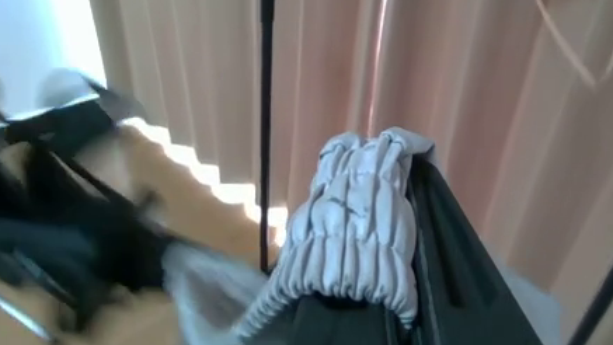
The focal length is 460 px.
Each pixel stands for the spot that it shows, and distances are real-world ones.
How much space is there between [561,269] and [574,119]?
0.313 meters

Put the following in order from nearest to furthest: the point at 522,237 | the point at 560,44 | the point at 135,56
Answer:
the point at 560,44 < the point at 522,237 < the point at 135,56

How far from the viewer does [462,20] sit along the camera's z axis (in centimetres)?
75.9

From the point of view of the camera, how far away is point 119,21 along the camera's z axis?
4.784 ft

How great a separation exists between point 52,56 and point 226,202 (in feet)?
3.302

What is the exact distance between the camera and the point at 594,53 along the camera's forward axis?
64.8 cm

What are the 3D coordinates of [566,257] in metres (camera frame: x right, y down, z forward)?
(0.500, 0.164, 0.821)

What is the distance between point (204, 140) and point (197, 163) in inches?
5.47

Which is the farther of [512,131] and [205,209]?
[205,209]

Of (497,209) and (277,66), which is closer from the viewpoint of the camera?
(497,209)

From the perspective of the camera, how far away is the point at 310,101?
1048 millimetres

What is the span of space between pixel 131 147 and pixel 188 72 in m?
0.549

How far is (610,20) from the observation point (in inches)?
24.22

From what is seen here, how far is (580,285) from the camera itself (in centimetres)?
82.6

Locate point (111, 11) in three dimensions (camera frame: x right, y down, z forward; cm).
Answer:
(-58.5, -48.6, 145.6)

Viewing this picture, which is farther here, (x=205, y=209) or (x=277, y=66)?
(x=205, y=209)

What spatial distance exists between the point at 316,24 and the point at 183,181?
2.892 ft

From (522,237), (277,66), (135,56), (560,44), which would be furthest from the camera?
(135,56)

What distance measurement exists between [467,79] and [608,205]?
32.6cm

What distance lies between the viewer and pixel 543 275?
87.1 centimetres

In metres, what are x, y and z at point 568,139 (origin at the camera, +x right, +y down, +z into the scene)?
(0.443, -0.056, 0.726)

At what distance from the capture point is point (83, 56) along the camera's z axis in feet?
6.557

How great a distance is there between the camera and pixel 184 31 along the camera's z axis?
1266mm
